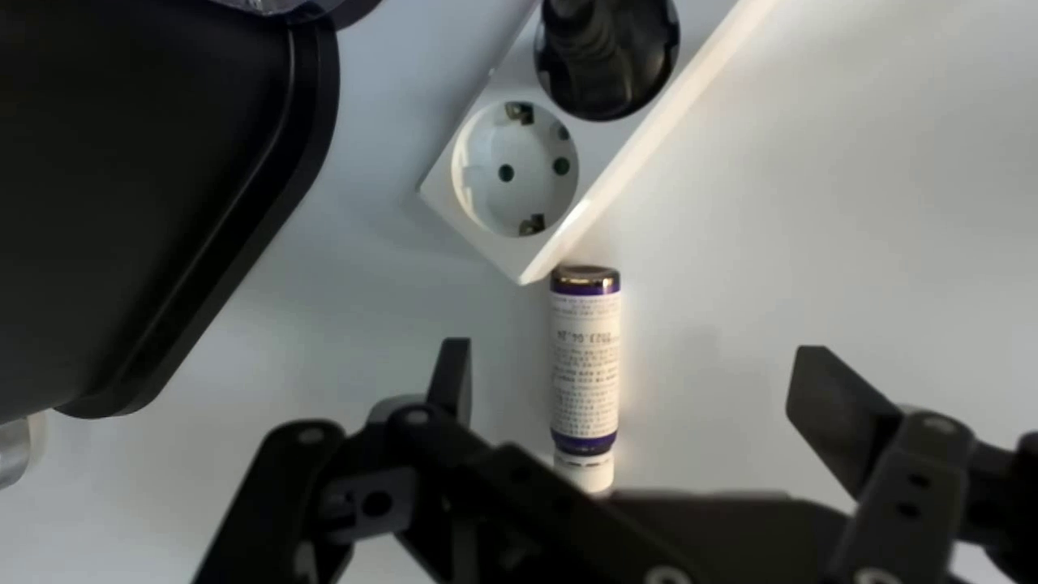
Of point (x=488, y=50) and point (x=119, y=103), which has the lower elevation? point (x=488, y=50)
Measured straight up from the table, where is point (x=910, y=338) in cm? 0.0
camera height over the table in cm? 20.4
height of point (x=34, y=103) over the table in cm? 8.9
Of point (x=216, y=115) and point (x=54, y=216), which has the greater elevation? point (x=54, y=216)
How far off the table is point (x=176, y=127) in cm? 4.5
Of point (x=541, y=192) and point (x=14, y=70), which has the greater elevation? point (x=14, y=70)
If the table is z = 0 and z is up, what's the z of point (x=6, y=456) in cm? 2.7
